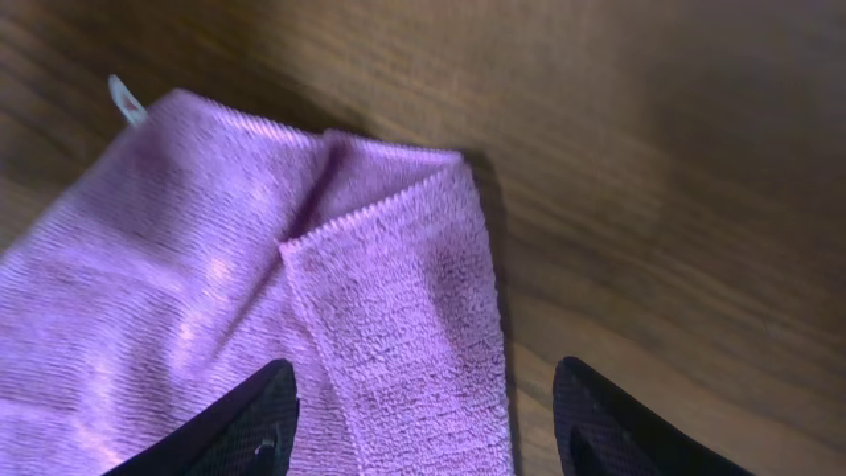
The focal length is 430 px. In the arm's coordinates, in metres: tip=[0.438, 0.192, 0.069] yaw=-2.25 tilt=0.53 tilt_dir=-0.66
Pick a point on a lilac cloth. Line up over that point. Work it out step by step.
Lilac cloth: pixel (254, 242)
Going straight down, the gripper lands at: (421, 348)
Gap right in the picture ≈ -0.061 m
Gap up in the picture ≈ 0.038 m
Picture right, in the arm's axes = (cos(yaw), sin(yaw)) = (cos(-2.25), sin(-2.25)) = (-0.628, -0.778)
Picture up, in the arm's axes = (-sin(yaw), cos(yaw)) = (0.778, -0.628)
Move = gap right · picture right + gap up · picture up = -0.061 · (-0.628, -0.778) + 0.038 · (0.778, -0.628) = (0.068, 0.024) m
Goal = tip + move = (0.438, 0.192) + (0.068, 0.024) = (0.506, 0.216) m
Length of the move = √(0.068² + 0.024²) = 0.072 m
Lined up before the move (within 0.02 m)? 0.072 ≥ 0.02, so no
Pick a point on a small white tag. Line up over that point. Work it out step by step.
Small white tag: pixel (122, 99)
Going straight down, the gripper lands at: (421, 348)
Gap right in the picture ≈ -0.128 m
Gap up in the picture ≈ 0.100 m
Picture right, in the arm's axes = (cos(yaw), sin(yaw)) = (cos(-2.25), sin(-2.25)) = (-0.628, -0.778)
Picture up, in the arm's axes = (-sin(yaw), cos(yaw)) = (0.778, -0.628)
Move = gap right · picture right + gap up · picture up = -0.128 · (-0.628, -0.778) + 0.100 · (0.778, -0.628) = (0.158, 0.037) m
Goal = tip + move = (0.438, 0.192) + (0.158, 0.037) = (0.596, 0.229) m
Length of the move = √(0.158² + 0.037²) = 0.162 m
Lined up before the move (within 0.02 m)? 0.162 ≥ 0.02, so no
